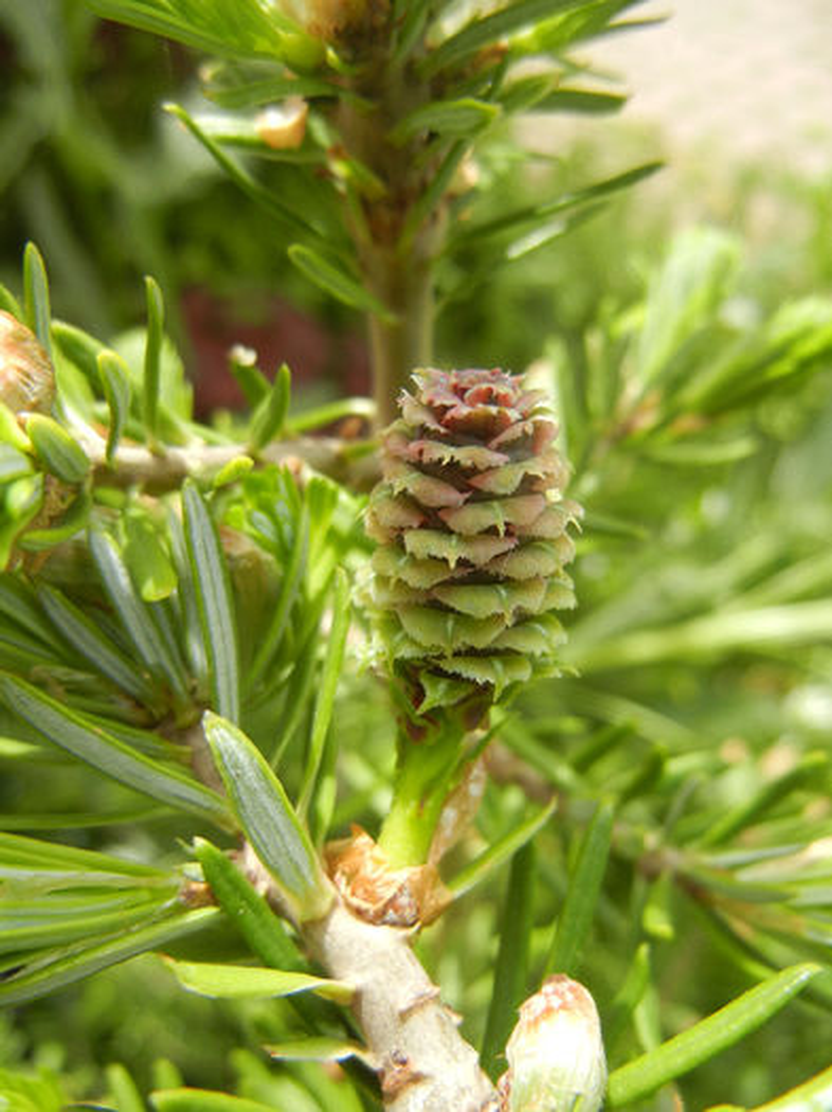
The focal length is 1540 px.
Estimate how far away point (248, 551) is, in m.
0.134
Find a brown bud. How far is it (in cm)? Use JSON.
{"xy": [555, 1053], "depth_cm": 11.0}
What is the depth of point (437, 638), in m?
0.119
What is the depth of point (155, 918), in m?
0.120
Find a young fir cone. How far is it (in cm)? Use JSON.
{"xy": [468, 539], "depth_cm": 11.8}
